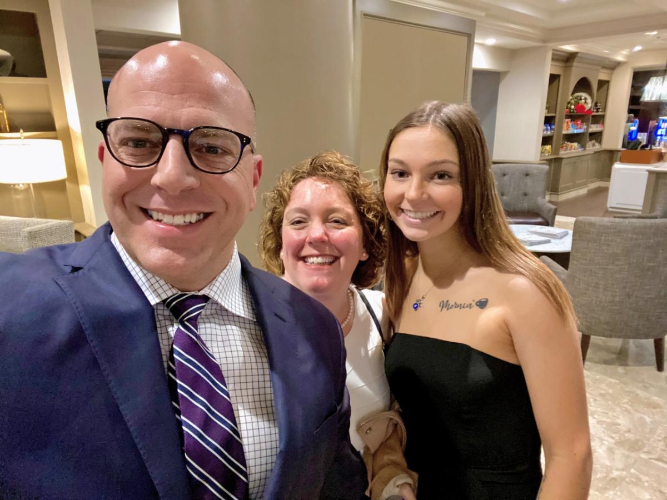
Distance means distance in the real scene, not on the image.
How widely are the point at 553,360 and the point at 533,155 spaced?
7291mm

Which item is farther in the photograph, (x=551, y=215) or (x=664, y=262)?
(x=551, y=215)

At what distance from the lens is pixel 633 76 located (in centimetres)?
977

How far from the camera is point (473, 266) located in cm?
124

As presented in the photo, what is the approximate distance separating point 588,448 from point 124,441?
1087 millimetres

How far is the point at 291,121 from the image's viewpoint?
1.78 meters

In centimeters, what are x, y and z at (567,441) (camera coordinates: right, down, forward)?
(58, 48, 107)

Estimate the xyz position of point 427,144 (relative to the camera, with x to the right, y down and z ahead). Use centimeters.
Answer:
(25, -28, 113)

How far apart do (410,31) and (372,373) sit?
293cm

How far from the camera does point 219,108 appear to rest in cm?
68

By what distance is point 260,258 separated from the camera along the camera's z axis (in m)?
1.54

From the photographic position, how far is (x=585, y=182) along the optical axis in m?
9.55

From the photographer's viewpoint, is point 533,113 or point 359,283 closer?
point 359,283

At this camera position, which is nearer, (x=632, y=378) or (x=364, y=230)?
(x=364, y=230)

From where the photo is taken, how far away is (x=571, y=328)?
3.56ft

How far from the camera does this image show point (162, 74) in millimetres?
638

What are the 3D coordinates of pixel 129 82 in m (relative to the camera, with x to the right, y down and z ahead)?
(-0.30, -0.25, 0.64)

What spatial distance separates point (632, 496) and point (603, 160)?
395 inches

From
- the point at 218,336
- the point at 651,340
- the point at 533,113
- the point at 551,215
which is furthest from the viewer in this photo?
the point at 533,113

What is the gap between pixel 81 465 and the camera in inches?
21.9

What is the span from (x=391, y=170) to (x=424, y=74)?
2.67m

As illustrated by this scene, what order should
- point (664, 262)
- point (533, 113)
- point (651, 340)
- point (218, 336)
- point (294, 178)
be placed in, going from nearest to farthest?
point (218, 336) < point (294, 178) < point (664, 262) < point (651, 340) < point (533, 113)

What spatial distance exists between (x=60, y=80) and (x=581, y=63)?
8647 millimetres
